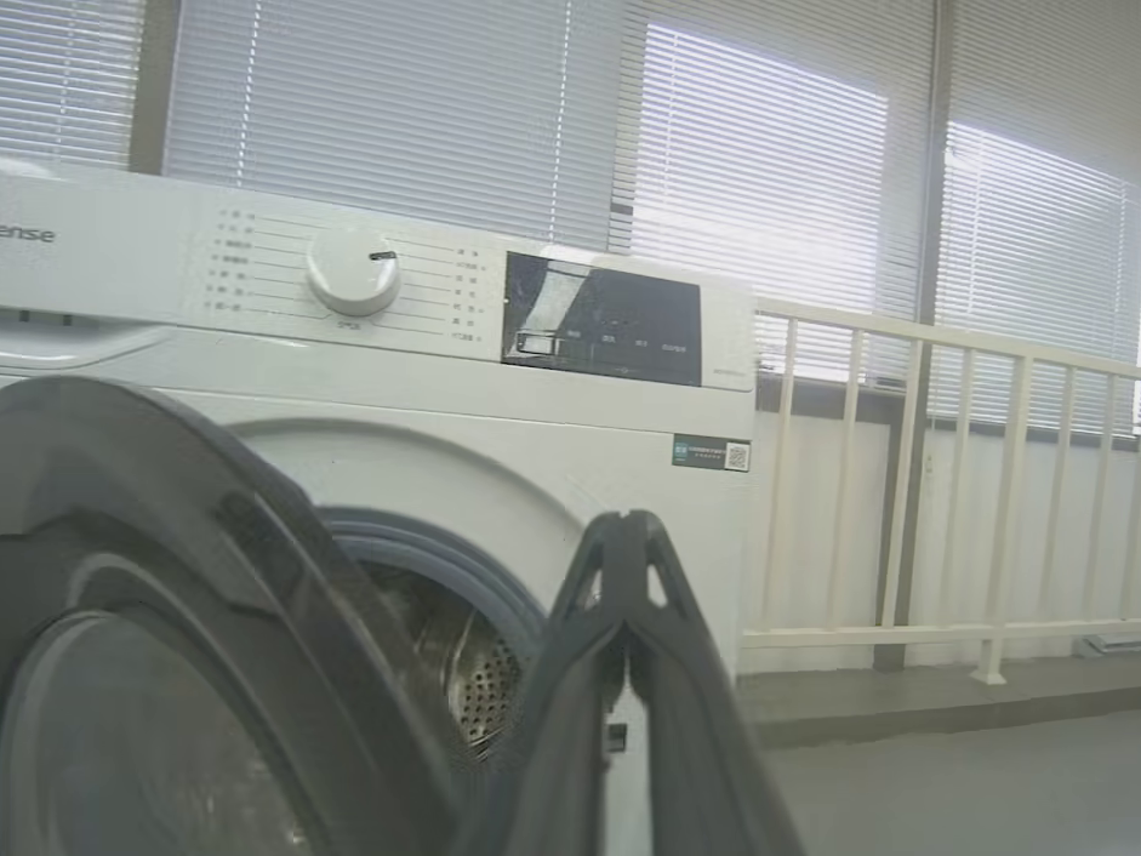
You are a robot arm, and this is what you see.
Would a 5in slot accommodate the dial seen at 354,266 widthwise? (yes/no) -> yes
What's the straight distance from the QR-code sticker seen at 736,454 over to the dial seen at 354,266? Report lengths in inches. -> Around 11.5in, point to point.
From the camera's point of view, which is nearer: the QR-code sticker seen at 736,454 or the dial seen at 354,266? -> The dial is in front.
